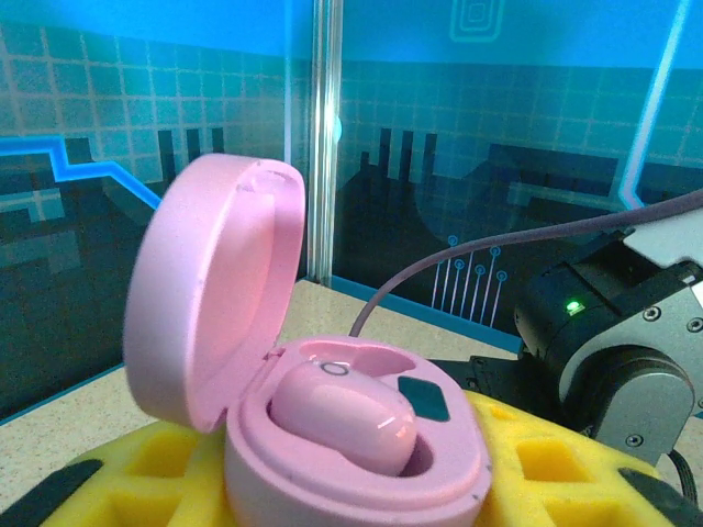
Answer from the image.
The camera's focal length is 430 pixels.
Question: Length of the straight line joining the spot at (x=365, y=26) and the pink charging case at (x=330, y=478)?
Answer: 77.8cm

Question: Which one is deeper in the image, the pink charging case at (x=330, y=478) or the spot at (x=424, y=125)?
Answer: the spot at (x=424, y=125)

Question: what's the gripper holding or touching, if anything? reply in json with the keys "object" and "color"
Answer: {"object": "earbud case", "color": "pink"}

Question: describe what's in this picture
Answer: an open pink earbud case with an earbud inside sits between yellow gripper fingers, with part of a black and grey robot arm on the right and blue tech-patterned panels behind a speckled surface.

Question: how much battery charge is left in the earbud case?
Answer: i can't tell the battery level from this photo.

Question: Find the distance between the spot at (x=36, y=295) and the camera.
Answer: 48.5cm

